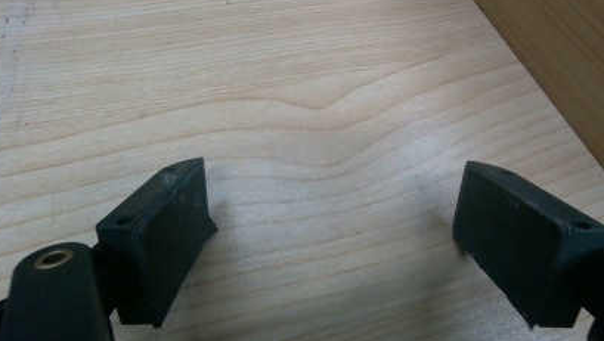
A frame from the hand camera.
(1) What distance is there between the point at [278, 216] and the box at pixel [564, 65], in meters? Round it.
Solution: Approximately 0.12 m.
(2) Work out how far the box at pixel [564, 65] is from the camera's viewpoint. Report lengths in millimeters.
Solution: Approximately 116 mm.
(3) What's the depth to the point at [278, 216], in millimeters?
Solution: Approximately 104 mm.
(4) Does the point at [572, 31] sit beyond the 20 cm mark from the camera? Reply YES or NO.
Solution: NO.
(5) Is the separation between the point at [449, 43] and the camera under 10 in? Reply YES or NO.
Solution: YES.
